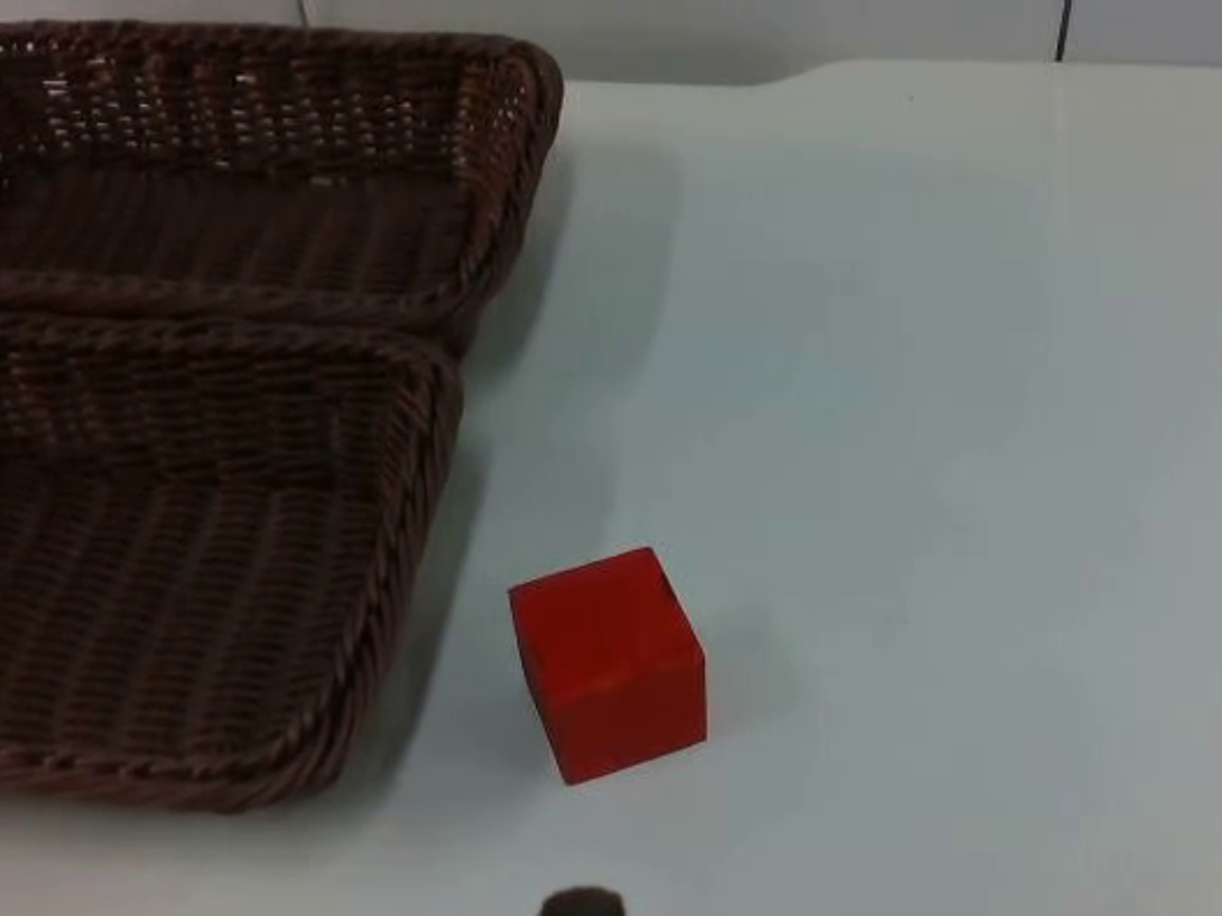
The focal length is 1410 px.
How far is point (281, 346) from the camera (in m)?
0.51
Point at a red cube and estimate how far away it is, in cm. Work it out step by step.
Position in the image: (611, 650)
Edge pixels: (582, 569), (645, 758)
Span in pixels = sqrt((645 - 582)^2 + (758 - 569)^2) = 199 px
True span ≈ 6.4 cm
Distance = focal length * true span / span in pixels = 1410 * 6.4 / 199 = 45.3 cm
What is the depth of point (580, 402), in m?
0.58
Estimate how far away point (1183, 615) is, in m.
0.49
